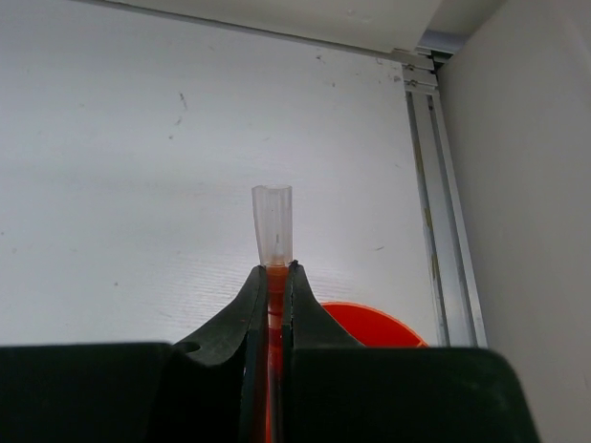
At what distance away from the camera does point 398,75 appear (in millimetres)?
481

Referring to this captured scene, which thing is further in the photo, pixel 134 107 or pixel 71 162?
pixel 134 107

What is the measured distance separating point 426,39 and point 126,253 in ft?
1.543

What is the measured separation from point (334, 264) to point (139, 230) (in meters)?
0.176

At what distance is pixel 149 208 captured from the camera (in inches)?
13.30

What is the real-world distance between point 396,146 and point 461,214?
0.107 meters

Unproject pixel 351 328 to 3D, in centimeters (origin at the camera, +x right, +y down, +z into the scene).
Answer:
(3.7, 7.2, 25.1)

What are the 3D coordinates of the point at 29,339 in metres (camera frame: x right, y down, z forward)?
(-0.197, 0.088, 0.275)

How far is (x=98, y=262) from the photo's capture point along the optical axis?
30.9 cm

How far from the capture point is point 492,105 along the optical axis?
1.445ft

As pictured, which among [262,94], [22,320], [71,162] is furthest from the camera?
[262,94]

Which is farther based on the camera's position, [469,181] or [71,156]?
[469,181]

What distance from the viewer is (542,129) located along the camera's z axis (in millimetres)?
373

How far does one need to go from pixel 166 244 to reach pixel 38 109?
0.189m

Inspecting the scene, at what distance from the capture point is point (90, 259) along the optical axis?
1.014 ft

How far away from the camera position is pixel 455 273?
0.394 metres

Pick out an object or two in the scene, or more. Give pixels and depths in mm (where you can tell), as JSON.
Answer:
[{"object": "orange-red cup", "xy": [369, 326], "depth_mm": 249}, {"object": "orange pen", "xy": [273, 218]}, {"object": "metal rail", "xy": [436, 184], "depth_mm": 439}]

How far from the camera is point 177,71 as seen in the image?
1.354 feet
